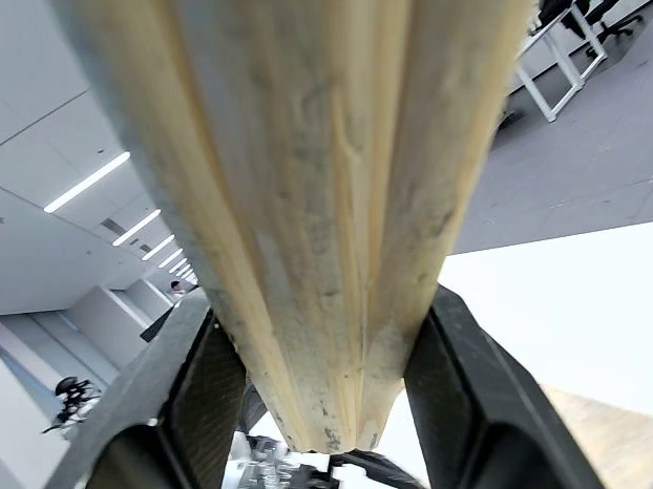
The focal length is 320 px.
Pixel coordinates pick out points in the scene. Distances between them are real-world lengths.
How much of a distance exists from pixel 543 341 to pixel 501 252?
0.234 m

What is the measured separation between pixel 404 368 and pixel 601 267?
1.423 feet

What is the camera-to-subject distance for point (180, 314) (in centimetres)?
6.6

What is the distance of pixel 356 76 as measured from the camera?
3.8cm

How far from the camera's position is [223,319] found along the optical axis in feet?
0.203

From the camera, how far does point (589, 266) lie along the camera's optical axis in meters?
0.396

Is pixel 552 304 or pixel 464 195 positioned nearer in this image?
pixel 464 195

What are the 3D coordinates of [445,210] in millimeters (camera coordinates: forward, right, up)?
(51, 19, 5)

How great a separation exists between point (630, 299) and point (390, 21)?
0.425 meters

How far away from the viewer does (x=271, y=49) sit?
0.116 feet

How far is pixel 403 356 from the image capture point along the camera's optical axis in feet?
0.242

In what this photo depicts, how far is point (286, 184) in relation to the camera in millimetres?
45

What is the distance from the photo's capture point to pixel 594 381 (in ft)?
0.928

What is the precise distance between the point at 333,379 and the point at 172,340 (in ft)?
0.122

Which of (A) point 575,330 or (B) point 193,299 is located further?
(A) point 575,330

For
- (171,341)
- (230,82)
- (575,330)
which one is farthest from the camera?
(575,330)

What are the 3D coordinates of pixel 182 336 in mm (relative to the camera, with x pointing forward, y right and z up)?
(61, -28, -18)

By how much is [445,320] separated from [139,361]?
0.059 m

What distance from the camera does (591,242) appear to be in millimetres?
424

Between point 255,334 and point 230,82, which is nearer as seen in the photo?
point 230,82

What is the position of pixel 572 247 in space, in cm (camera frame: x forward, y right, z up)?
(44.3, 34.1, -0.4)

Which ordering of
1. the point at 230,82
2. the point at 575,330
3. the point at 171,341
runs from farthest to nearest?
the point at 575,330 → the point at 171,341 → the point at 230,82
